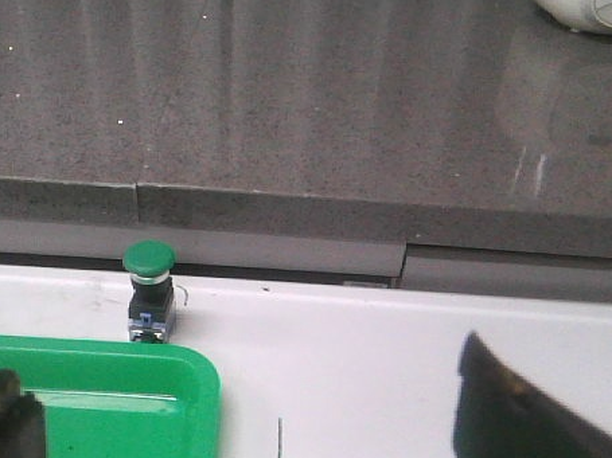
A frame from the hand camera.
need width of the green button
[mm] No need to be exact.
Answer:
37
